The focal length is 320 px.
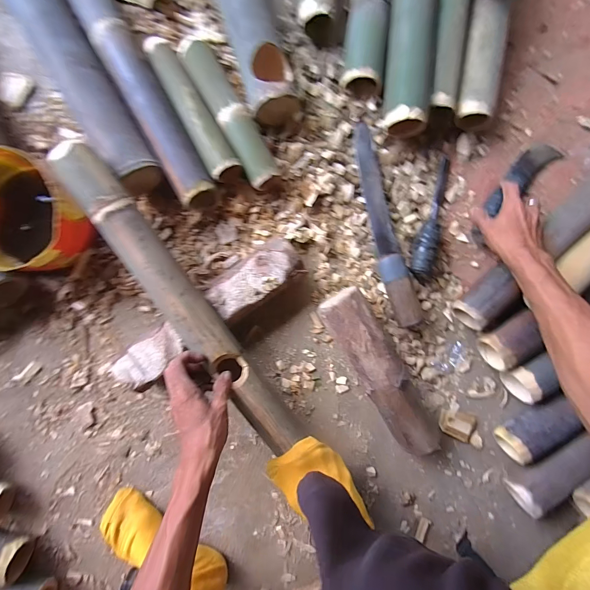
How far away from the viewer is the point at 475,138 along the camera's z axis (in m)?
0.508

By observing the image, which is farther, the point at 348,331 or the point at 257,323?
the point at 257,323

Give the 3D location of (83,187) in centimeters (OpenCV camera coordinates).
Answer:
(-25.1, -12.8, 38.2)

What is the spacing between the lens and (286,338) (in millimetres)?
515

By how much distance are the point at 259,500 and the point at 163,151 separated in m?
0.549

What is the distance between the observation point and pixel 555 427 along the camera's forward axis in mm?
458

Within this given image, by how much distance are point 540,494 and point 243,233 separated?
1.900 ft

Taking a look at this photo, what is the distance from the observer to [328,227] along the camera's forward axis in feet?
1.659

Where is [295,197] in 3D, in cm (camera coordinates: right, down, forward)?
(0.1, -15.0, 49.4)

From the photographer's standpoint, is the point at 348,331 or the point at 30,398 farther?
the point at 30,398

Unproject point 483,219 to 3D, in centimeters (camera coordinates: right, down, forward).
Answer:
(26.8, -10.7, 45.5)

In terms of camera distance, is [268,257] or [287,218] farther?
[287,218]

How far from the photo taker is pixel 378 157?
19.74 inches

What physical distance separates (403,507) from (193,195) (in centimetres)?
57.5

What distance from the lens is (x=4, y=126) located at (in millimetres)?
474

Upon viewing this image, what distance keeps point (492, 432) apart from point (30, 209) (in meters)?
0.776

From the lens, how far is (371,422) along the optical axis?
51.6 cm

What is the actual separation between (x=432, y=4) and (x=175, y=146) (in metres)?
0.409

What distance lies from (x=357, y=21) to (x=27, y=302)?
0.652m

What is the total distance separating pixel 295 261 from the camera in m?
0.452

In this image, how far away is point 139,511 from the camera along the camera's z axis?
1.595 feet
